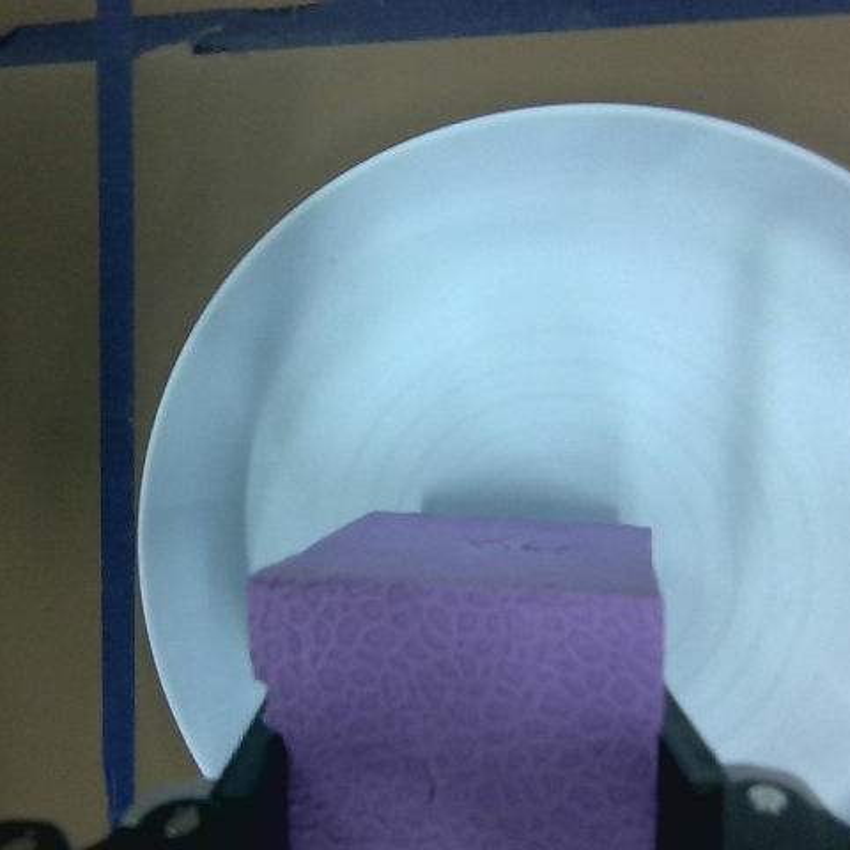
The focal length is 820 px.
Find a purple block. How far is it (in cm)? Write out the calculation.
Pixel: (459, 672)
Edge pixels: (264, 681), (661, 681)
Size in the image = 661 - 264 = 397 px
True size ≈ 6.1 cm
Distance from the camera = focal length * true size / size in the image = 820 * 6.1 / 397 = 12.6 cm
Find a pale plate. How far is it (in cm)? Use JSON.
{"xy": [620, 314], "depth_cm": 18.3}
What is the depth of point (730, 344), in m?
0.179
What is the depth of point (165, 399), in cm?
18.8
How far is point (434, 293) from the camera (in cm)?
19.0
